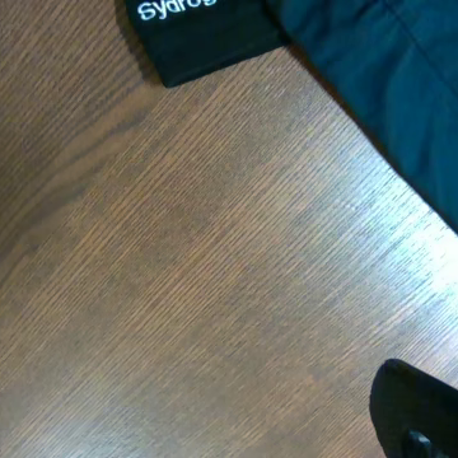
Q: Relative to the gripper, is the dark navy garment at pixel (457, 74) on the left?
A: no
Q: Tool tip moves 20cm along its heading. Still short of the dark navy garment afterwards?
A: no
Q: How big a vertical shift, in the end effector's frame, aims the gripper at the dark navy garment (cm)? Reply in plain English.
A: In the eye-in-hand camera, the up/down gap between the gripper's aim and the dark navy garment is 5.5cm up.
